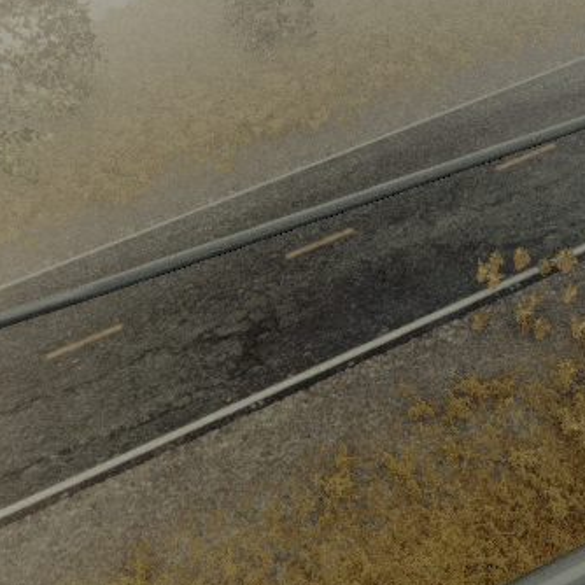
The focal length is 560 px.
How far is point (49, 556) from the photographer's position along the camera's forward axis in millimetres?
12371

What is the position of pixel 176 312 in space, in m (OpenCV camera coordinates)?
(-3.35, 0.51, 15.86)

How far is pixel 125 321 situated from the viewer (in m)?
15.8

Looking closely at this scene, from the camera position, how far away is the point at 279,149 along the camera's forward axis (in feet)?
68.1

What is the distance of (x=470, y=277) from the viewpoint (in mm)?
16030

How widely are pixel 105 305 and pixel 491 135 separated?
13.9 meters

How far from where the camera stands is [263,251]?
1709cm

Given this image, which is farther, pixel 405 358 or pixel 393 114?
pixel 393 114

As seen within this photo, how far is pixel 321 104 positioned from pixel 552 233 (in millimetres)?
10221

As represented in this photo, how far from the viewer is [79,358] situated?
49.6 ft

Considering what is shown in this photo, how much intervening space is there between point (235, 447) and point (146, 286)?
5.59 metres

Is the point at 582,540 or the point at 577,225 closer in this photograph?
the point at 582,540

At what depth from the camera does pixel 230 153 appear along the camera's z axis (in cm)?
2045

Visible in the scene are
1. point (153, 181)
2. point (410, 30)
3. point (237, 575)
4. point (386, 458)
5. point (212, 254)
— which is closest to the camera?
point (212, 254)

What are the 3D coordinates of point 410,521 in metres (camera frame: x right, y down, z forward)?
(2.17, 4.31, 12.32)

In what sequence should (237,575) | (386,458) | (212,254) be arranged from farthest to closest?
(386,458)
(237,575)
(212,254)

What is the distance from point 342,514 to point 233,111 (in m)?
16.1

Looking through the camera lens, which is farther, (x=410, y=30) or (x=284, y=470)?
(x=410, y=30)

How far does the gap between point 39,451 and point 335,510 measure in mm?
7007

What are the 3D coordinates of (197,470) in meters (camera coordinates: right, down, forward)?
(-2.26, 3.93, 13.37)

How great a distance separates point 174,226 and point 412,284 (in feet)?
25.2

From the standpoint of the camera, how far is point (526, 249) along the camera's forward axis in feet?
50.9

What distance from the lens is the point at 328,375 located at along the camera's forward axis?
14.6 m
